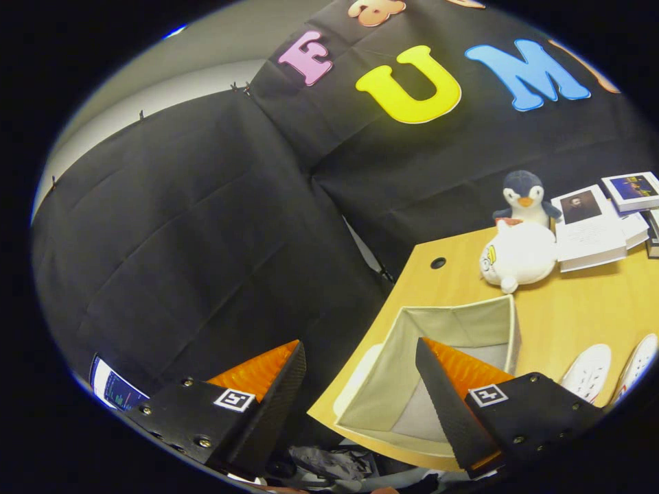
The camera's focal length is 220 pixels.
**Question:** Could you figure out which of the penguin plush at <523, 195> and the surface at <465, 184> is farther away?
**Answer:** the surface at <465, 184>

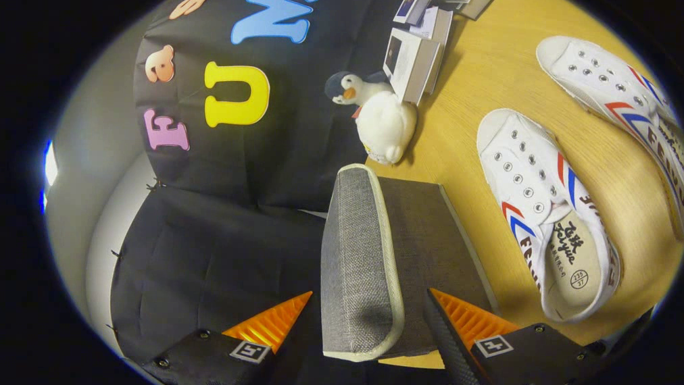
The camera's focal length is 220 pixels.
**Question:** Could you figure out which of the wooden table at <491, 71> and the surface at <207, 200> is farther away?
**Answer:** the surface at <207, 200>

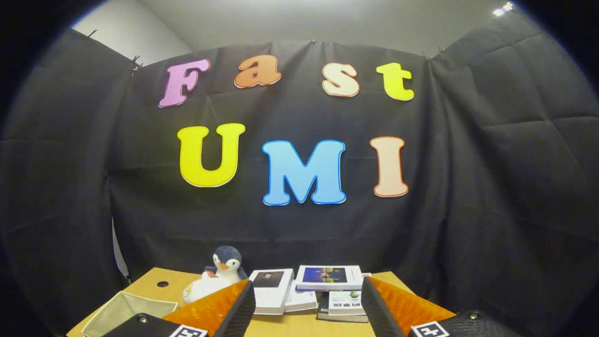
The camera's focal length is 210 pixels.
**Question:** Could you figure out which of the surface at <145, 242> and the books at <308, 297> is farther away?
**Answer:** the surface at <145, 242>

